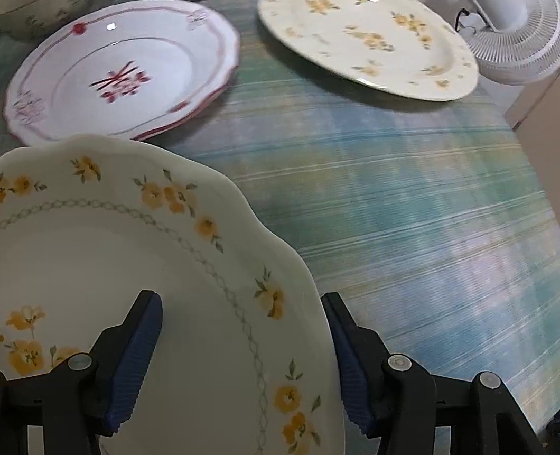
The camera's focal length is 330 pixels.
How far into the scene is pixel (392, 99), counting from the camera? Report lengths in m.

In camera coordinates, pixel (392, 99) has a depth of 0.238 m.

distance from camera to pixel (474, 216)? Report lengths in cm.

Pixel (474, 216) sits 20.4 cm from the camera.

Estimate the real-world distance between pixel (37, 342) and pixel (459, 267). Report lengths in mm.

The Euclidean distance from pixel (37, 342) to pixel (459, 267) measures 237 mm.

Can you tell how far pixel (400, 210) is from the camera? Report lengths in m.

Pixel (400, 210) sits 0.196 m from the camera.

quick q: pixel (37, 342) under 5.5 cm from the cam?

No.

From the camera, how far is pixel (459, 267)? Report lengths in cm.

The z-distance from the camera to pixel (459, 267) is 18.7 cm.

